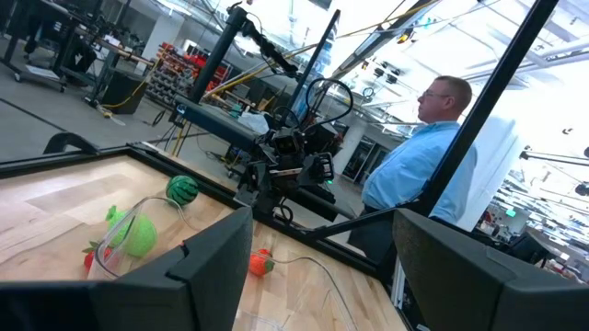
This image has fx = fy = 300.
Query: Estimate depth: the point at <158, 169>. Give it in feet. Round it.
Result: Approximately 2 feet.
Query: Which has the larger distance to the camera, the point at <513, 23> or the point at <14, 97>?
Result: The point at <513, 23>, I'd say.
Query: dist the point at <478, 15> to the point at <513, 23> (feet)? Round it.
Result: Best guess: 1 foot.
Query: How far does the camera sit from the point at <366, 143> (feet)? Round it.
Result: That's 14 feet.
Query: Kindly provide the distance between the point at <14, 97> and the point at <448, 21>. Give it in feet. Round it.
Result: About 14 feet apart.
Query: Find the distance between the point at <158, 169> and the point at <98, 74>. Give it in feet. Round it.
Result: roughly 13 feet
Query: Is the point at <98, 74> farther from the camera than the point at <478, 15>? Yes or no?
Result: yes
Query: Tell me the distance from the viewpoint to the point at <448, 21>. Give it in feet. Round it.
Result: About 11 feet.
